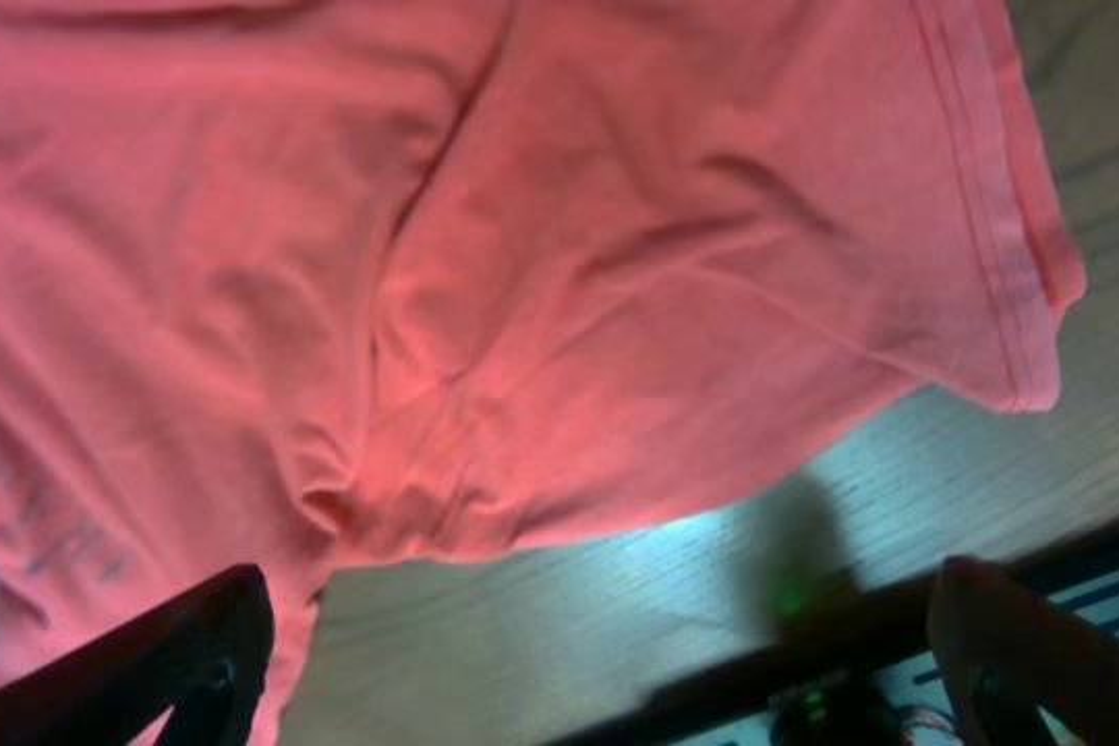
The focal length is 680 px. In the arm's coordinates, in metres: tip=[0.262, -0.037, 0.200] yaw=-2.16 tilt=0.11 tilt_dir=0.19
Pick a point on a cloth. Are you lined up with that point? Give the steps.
Cloth: pixel (438, 278)
Spot straight below the gripper: (637, 285)
Gap right in the image ≈ -0.088 m
Gap up in the image ≈ 0.001 m
Image right, in the arm's axes = (cos(yaw), sin(yaw)) = (cos(-2.16), sin(-2.16)) = (-0.556, -0.831)
Image up, in the arm's axes = (-sin(yaw), cos(yaw)) = (0.831, -0.556)
Move = gap right * image right + gap up * image up = -0.088 * (-0.556, -0.831) + 0.001 * (0.831, -0.556) = (0.050, 0.073) m
Goal = tip + move = (0.262, -0.037) + (0.050, 0.073) = (0.312, 0.036) m
Distance to move = sqrt(0.050^2 + 0.073^2) = 0.088 m
Lined up (within 0.02 m)? 0.088 >= 0.02, so no
